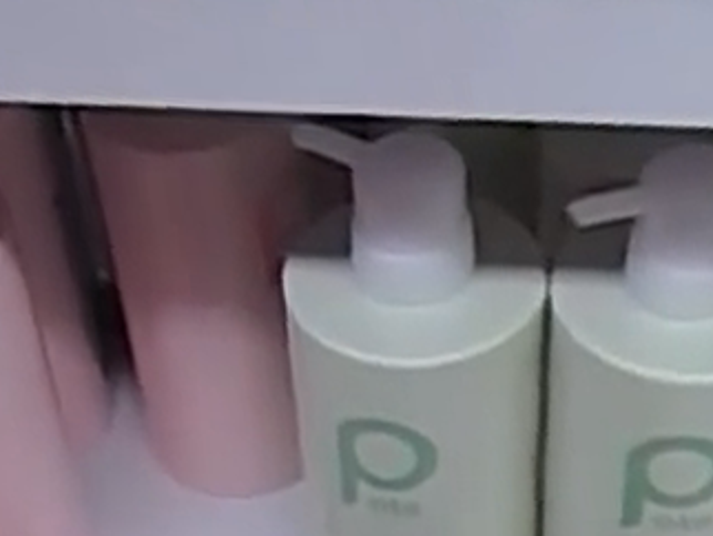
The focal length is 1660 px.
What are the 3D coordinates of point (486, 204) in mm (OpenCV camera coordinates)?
(41, -20, 525)

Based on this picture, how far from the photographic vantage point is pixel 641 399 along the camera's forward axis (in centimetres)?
47.2

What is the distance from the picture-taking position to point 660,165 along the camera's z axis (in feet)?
1.524

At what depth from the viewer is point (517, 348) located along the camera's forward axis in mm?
486

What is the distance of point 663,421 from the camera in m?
0.475

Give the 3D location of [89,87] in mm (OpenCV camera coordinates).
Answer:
(-59, -40, 372)

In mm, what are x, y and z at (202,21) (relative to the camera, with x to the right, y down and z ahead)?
(-33, -53, 360)

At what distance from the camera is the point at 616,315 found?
480 mm

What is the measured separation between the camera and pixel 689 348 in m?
0.471

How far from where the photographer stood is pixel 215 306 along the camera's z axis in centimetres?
59.5

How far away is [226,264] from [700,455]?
18.3cm

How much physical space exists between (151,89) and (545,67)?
0.087 metres

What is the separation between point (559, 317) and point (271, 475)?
0.673ft

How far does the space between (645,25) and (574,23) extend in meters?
0.015

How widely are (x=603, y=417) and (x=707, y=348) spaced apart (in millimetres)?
38

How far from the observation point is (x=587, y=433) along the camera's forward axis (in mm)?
493

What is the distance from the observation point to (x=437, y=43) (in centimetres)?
35.2
